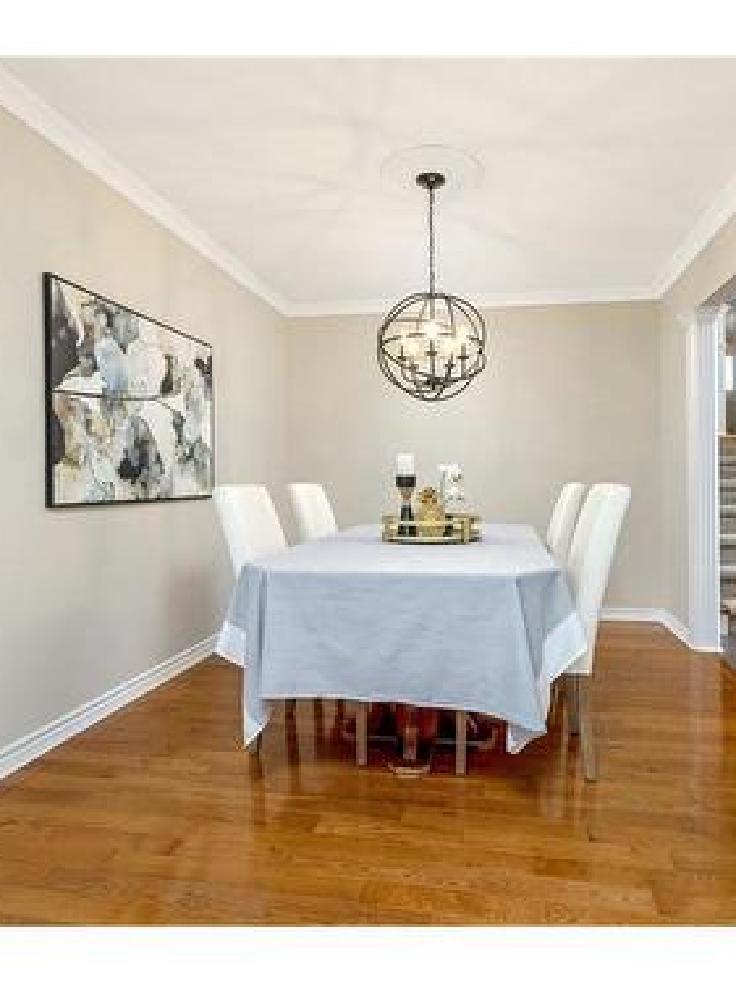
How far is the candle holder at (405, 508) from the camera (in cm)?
282.4
